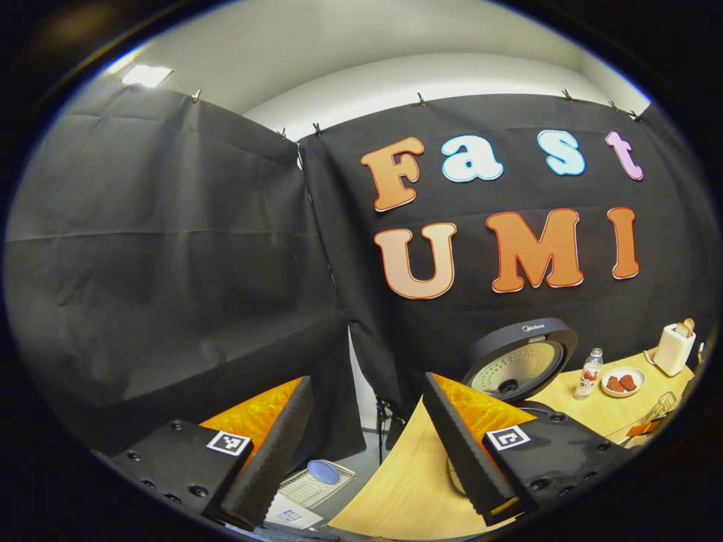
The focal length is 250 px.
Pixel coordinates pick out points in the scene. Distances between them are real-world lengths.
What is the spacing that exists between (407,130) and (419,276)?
0.76 meters

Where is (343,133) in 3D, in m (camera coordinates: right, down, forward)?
(-0.095, -0.811, 1.060)

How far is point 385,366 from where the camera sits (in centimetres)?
118.3

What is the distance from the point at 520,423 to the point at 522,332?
297mm

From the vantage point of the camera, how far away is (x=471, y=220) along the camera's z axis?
2.743ft

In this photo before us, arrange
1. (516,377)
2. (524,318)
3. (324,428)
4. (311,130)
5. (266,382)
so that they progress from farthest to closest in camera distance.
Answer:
(311,130)
(324,428)
(524,318)
(266,382)
(516,377)

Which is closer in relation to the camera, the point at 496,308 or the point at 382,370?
the point at 496,308

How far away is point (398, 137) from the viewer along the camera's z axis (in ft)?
3.06

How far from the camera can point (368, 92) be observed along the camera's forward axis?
3.289ft

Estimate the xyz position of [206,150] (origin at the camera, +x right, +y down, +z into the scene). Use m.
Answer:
(-0.507, -0.453, 0.574)

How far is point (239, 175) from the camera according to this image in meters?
0.73

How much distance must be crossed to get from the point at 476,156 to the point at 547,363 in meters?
0.87

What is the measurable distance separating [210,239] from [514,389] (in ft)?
2.85

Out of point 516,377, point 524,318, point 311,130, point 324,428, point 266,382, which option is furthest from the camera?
point 311,130

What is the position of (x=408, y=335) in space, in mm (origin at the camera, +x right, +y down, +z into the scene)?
(222, 344, 1082)

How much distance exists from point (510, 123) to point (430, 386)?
113.4 cm

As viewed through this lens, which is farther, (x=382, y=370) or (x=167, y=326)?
(x=382, y=370)

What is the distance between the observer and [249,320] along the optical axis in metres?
0.66

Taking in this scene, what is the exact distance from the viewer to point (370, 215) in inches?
41.53

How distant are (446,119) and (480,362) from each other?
106.7 centimetres

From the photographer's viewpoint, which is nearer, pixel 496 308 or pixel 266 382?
pixel 266 382

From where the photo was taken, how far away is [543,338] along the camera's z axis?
0.29 meters

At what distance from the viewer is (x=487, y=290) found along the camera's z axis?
0.84m
